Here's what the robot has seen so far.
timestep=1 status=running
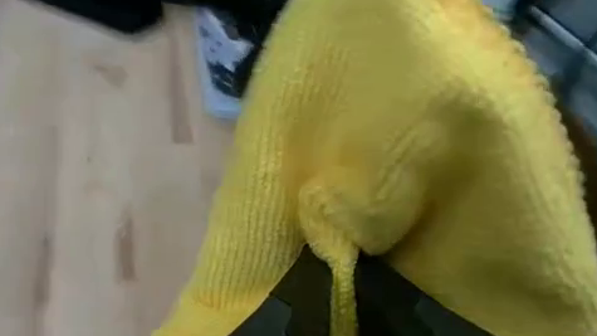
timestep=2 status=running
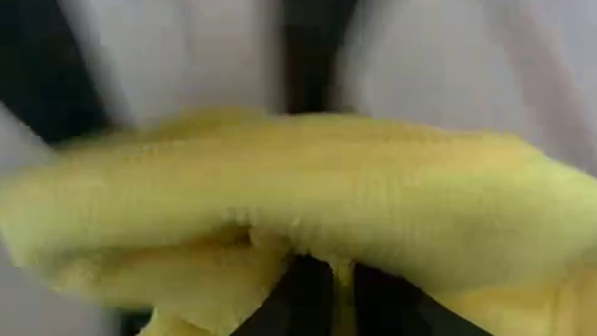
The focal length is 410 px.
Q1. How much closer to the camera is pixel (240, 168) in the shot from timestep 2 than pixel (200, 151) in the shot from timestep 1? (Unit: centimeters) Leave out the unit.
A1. 20.6

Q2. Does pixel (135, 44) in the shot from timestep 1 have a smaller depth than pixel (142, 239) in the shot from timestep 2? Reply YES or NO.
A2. NO

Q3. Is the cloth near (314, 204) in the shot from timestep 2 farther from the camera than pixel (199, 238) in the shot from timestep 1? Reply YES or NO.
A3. NO

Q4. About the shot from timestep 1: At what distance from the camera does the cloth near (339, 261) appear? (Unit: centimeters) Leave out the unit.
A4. 8.5

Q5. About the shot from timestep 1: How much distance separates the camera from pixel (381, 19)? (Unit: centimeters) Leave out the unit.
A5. 9.0

